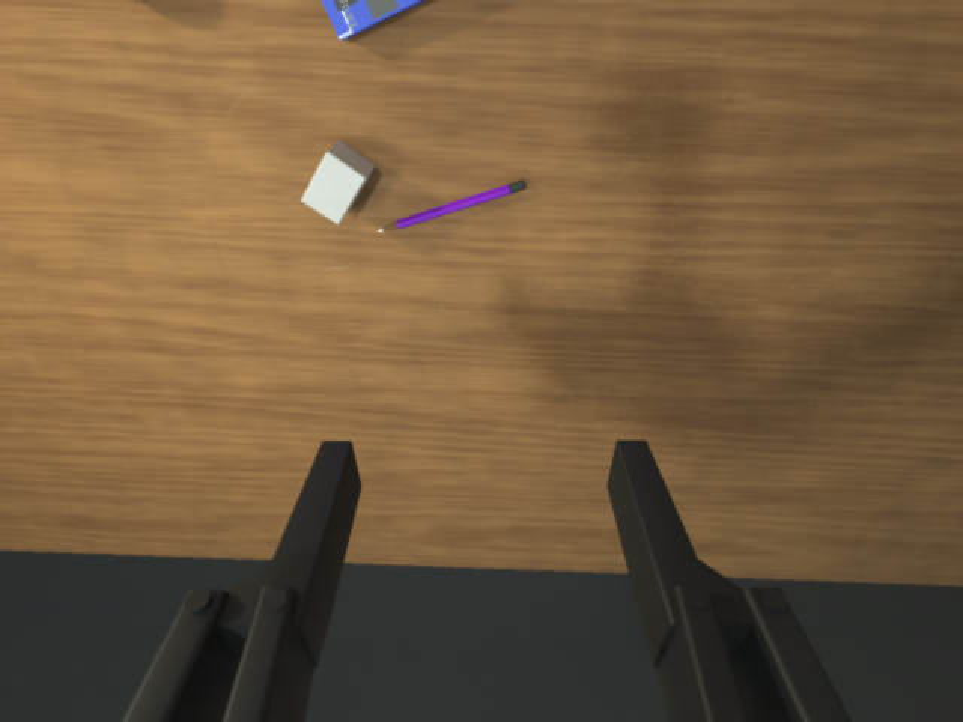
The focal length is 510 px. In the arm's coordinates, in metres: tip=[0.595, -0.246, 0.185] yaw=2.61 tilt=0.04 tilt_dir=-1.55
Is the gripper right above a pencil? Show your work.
Pencil: at (456, 205)
Going straight down, the gripper lands at: (491, 185)
Error right in the image ≈ -0.025 m
Error up in the image ≈ -0.012 m
Image right, in the arm's axes = (cos(yaw), sin(yaw)) = (cos(2.61), sin(2.61)) = (-0.862, 0.507)
Image up, in the arm's axes = (-sin(yaw), cos(yaw)) = (-0.507, -0.862)
Move = error right × image right + error up × image up = -0.025 × (-0.862, 0.507) + (-0.012) × (-0.507, -0.862) = (0.028, -0.002) m
Goal = tip + move = (0.595, -0.246) + (0.028, -0.002) = (0.623, -0.248) m
Length of the move = √(0.028² + (-0.002)²) = 0.028 m
Lined up (within 0.02 m)? 0.028 ≥ 0.02, so no
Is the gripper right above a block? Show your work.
Block: at (337, 182)
Going straight down, the gripper lands at: (491, 185)
Error right in the image ≈ -0.102 m
Error up in the image ≈ 0.011 m
Image right, in the arm's axes = (cos(yaw), sin(yaw)) = (cos(2.61), sin(2.61)) = (-0.862, 0.507)
Image up, in the arm's axes = (-sin(yaw), cos(yaw)) = (-0.507, -0.862)
Move = error right × image right + error up × image up = -0.102 × (-0.862, 0.507) + 0.011 × (-0.507, -0.862) = (0.082, -0.061) m
Goal = tip + move = (0.595, -0.246) + (0.082, -0.061) = (0.677, -0.307) m
Length of the move = √(0.082² + (-0.061)²) = 0.102 m
Lined up (within 0.02 m)? 0.102 ≥ 0.02, so no
